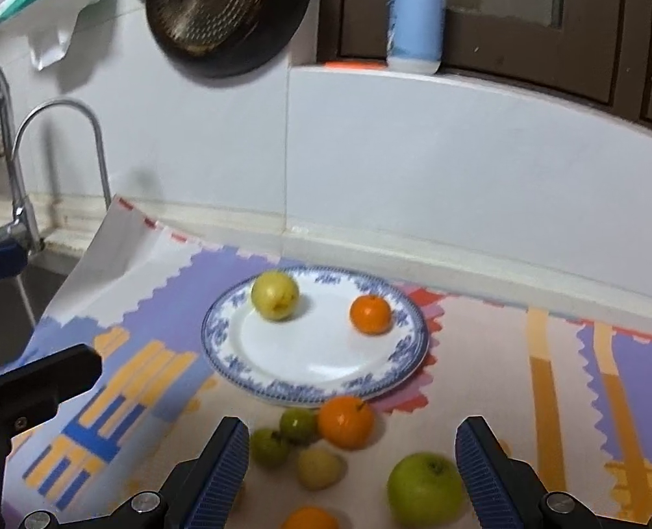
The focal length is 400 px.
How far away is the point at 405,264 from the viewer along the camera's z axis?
45.6 cm

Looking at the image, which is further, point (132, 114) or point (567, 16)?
point (132, 114)

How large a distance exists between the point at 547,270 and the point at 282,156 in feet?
1.11

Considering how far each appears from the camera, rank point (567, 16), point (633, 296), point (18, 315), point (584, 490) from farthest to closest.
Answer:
point (18, 315) → point (633, 296) → point (567, 16) → point (584, 490)

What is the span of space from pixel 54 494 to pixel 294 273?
13.60 inches

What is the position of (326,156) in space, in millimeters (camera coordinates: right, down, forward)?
(0, -124, 449)

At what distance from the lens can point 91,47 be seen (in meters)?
0.48

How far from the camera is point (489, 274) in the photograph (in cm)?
42.5

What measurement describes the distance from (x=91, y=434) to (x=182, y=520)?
0.864 ft

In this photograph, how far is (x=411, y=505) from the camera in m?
0.19

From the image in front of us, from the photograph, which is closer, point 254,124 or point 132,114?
point 254,124

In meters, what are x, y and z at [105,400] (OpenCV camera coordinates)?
(-0.194, 0.110, 0.294)

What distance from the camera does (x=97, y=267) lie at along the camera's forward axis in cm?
46.1

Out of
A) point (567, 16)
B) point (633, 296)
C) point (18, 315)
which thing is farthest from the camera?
point (18, 315)

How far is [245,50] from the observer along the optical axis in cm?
39.2

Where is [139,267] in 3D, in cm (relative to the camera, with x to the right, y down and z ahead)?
(-25.5, -0.1, 50.8)

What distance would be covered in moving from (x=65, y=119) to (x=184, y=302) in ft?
1.46

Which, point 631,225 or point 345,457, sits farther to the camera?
point 631,225

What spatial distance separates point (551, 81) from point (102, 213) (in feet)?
2.24

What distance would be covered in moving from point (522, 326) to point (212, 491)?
1.315ft

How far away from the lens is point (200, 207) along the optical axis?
54.2cm

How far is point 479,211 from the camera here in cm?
41.4

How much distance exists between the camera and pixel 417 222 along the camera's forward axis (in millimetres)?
446
